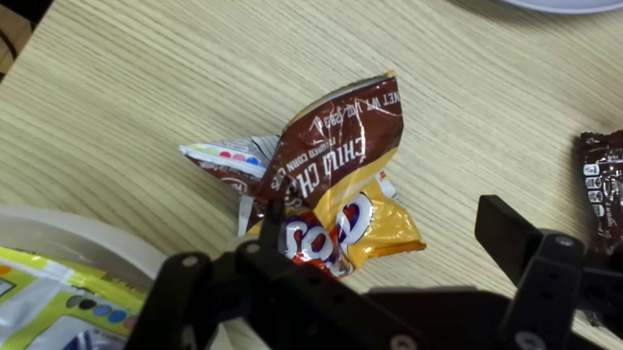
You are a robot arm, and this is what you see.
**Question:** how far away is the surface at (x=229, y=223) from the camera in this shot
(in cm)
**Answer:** around 21.5cm

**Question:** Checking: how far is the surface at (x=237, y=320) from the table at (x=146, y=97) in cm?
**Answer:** around 14.4cm

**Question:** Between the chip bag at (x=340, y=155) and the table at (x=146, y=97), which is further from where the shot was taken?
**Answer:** the table

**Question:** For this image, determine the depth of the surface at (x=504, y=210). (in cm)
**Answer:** around 14.1cm

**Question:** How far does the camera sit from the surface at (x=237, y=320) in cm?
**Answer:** around 21.7cm

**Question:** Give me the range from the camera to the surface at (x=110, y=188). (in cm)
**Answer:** around 20.8cm

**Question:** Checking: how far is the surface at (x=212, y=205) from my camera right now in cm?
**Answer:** around 21.4cm

